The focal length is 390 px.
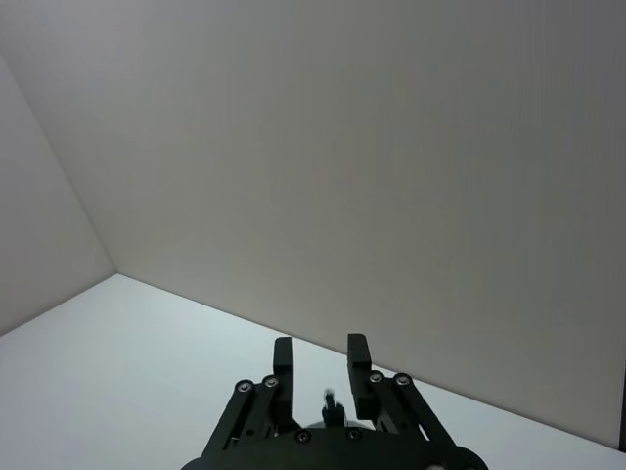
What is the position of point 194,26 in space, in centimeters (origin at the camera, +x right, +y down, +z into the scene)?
(-11.4, -20.3, 37.1)

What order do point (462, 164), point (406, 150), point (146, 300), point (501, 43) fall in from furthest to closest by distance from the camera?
point (146, 300)
point (406, 150)
point (462, 164)
point (501, 43)

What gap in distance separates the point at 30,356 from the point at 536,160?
79.5cm

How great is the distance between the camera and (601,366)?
10.93 inches

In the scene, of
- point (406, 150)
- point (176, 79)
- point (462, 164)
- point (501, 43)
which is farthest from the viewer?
point (176, 79)

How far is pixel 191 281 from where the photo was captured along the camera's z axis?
0.684 m

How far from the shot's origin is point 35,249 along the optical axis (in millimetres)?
770

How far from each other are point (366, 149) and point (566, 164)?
0.464 feet

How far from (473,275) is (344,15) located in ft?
0.722

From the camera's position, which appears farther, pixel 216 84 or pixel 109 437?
pixel 109 437

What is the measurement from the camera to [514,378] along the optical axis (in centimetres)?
33.4

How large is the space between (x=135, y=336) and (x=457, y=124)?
582 mm

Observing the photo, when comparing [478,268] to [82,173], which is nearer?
[478,268]

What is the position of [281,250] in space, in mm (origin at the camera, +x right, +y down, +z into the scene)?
(-36, 17, 466)

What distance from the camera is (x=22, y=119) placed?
2.397 feet

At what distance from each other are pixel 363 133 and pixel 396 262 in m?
0.123

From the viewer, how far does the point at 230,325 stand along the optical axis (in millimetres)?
583

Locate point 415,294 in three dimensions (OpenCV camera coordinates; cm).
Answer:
(9.8, 5.5, 36.2)

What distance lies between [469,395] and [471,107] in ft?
0.920

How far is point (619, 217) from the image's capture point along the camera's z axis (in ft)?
0.735

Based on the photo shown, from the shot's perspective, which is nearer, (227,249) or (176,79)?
(176,79)

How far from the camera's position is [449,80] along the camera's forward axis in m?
0.247

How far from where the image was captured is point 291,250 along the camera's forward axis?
0.452 m
